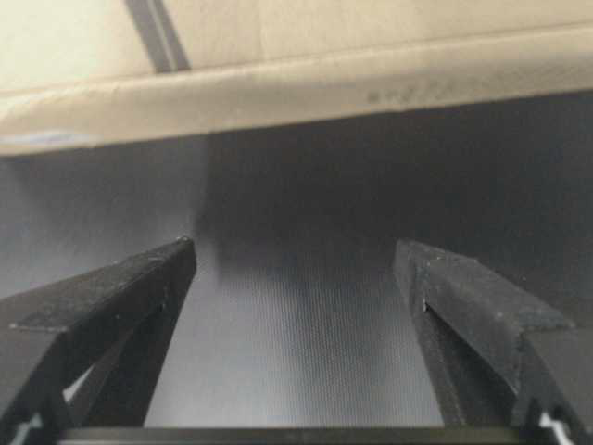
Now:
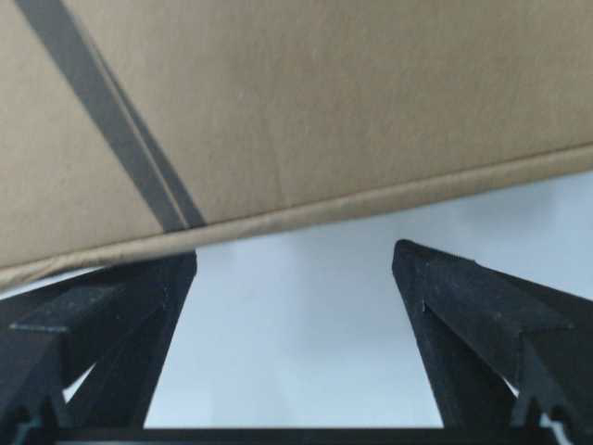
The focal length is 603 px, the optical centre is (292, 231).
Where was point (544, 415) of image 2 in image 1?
on the gripper
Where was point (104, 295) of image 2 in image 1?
on the gripper
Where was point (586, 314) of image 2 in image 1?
on the gripper
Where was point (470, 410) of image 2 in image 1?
on the gripper
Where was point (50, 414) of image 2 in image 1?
on the gripper
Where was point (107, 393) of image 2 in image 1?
on the gripper
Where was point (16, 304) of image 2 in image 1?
on the gripper
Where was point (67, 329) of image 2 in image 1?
on the gripper
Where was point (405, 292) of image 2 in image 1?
on the gripper
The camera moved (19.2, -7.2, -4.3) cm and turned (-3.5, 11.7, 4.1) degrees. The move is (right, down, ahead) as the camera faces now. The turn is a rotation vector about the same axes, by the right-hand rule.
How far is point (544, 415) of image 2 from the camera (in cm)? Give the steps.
Match in image 1: it moves with the camera, so can't triangulate
Estimated depth ≈ 7.9 cm
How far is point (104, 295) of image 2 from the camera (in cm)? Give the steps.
Match in image 1: it moves with the camera, so can't triangulate
Estimated depth ≈ 10.5 cm
